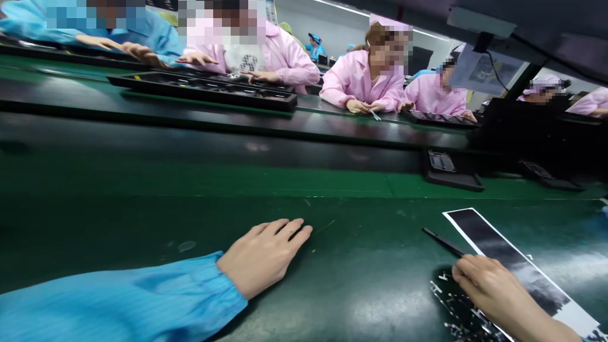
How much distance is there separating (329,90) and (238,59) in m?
0.461

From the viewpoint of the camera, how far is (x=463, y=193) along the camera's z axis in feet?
1.055

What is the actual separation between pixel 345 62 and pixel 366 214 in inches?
41.55

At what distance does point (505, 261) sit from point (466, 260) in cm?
11.6

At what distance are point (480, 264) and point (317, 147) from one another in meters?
1.236

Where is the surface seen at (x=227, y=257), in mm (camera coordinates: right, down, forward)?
(-70, 115, 220)

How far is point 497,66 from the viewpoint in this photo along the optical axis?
0.530m

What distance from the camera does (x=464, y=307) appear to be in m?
0.143

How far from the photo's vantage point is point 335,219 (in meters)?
0.292

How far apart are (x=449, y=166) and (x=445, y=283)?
40.5 centimetres

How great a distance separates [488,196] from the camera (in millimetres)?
302

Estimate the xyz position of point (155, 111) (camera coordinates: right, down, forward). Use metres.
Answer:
(-0.656, -0.379, 1.323)

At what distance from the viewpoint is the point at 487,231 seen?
0.221m

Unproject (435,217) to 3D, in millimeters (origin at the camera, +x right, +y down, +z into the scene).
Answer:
(226, 110, 265)

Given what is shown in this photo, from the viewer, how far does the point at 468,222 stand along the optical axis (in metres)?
0.245

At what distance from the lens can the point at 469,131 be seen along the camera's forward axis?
29.84 inches

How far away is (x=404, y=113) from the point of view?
2.857 ft

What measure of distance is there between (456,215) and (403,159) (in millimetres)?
1093
